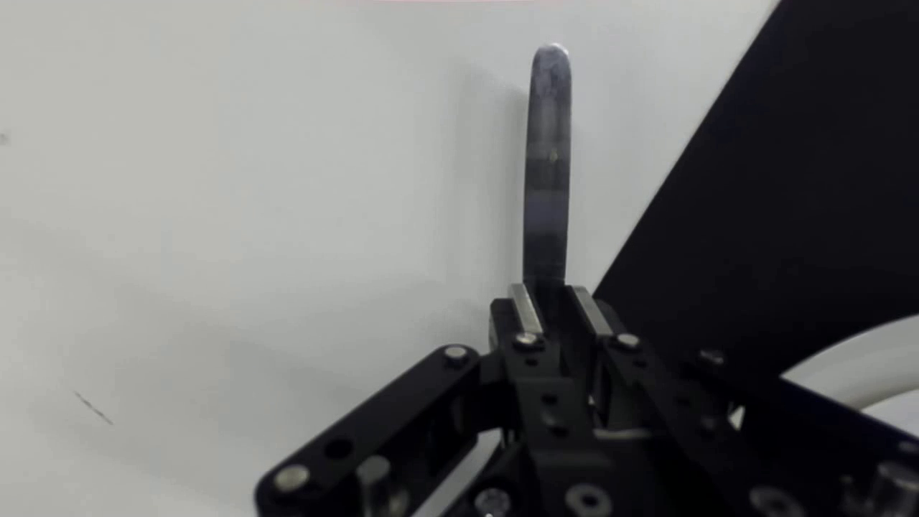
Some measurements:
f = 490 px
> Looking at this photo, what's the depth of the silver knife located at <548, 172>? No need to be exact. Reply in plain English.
Depth: 164mm.
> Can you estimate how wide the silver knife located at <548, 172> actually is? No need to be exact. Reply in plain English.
About 15mm.
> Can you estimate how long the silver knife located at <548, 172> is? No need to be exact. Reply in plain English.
77mm end to end.
